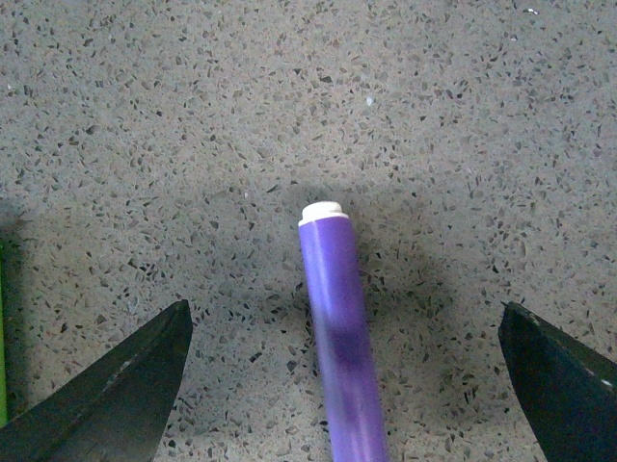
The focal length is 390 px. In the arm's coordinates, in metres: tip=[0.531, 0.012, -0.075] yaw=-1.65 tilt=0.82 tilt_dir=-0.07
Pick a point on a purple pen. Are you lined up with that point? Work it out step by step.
Purple pen: at (326, 233)
Going straight down, the gripper lands at: (340, 319)
Error right in the image: about -0.005 m
Error up in the image: about 0.023 m
Image right, in the arm's axes = (cos(yaw), sin(yaw)) = (cos(-1.65), sin(-1.65)) = (-0.079, -0.997)
Image up, in the arm's axes = (-sin(yaw), cos(yaw)) = (0.997, -0.079)
Move = error right * image right + error up * image up = -0.005 * (-0.079, -0.997) + 0.023 * (0.997, -0.079) = (0.023, 0.003) m
New position = tip + move = (0.531, 0.012) + (0.023, 0.003) = (0.554, 0.015) m
Length of the move = sqrt(0.023^2 + 0.003^2) = 0.023 m
Lined up (within 0.02 m)? 0.023 >= 0.02, so no
